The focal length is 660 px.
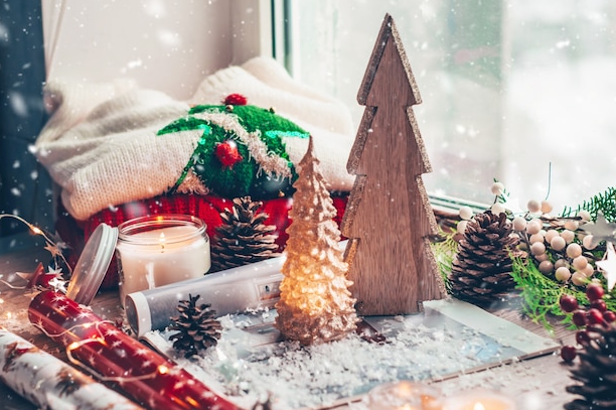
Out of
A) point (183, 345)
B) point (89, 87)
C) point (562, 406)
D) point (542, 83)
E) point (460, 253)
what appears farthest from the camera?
point (89, 87)

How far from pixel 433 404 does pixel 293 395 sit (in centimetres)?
14

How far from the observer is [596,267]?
84cm

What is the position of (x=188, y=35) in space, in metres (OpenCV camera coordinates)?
(-0.28, -0.40, 1.55)

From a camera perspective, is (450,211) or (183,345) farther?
(450,211)

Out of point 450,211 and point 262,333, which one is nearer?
point 262,333

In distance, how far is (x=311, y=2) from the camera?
4.96 feet

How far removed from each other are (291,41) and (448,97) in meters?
0.50

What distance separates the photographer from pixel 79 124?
4.05 ft

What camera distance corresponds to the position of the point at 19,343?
688 mm

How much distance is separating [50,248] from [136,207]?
0.46 ft

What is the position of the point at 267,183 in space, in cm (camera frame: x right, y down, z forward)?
(-6, -3, 103)

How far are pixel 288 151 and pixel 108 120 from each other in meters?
0.36

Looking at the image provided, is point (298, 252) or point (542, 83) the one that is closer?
point (298, 252)

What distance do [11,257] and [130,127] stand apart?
0.31 meters

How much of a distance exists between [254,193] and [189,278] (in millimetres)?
210

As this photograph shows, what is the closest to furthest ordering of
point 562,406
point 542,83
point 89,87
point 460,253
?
point 562,406 < point 460,253 < point 542,83 < point 89,87

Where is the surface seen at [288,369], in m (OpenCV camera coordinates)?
(-0.02, 0.17, 0.69)

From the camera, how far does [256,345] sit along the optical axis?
75 cm

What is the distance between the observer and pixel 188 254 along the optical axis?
88 centimetres

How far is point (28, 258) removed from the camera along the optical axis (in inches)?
45.0

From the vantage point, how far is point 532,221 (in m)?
0.89

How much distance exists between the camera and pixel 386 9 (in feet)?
4.27
